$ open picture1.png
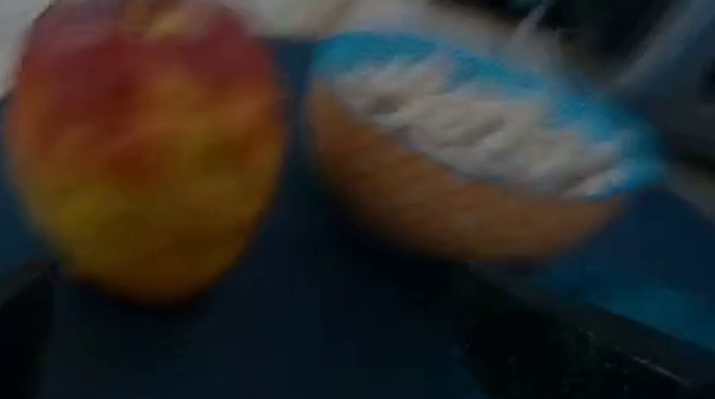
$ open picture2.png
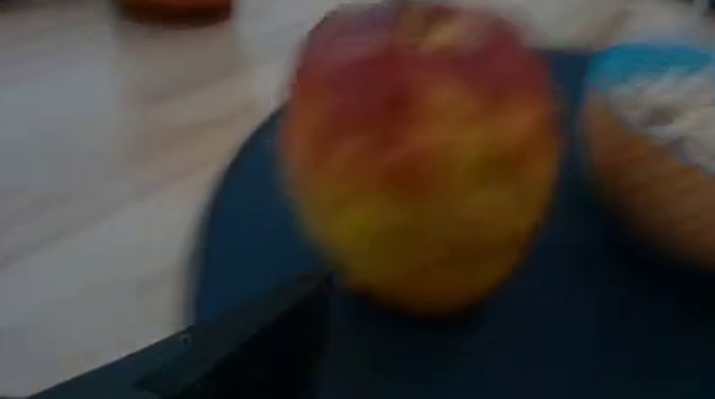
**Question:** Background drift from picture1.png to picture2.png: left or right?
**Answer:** Right.

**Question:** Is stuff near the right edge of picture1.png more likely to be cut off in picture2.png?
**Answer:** Yes.

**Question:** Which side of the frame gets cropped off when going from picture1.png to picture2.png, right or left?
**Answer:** Right.

